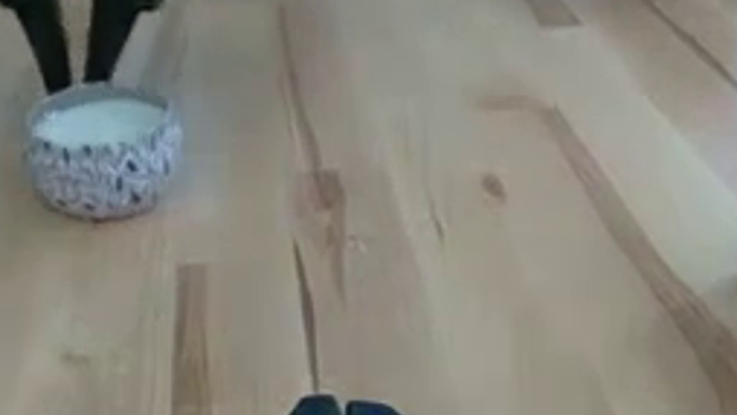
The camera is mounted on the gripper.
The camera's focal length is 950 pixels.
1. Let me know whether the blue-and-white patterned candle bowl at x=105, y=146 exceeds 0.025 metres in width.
yes
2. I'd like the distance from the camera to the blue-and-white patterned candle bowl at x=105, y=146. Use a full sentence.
The distance between the lens and the blue-and-white patterned candle bowl at x=105, y=146 is 0.360 metres.
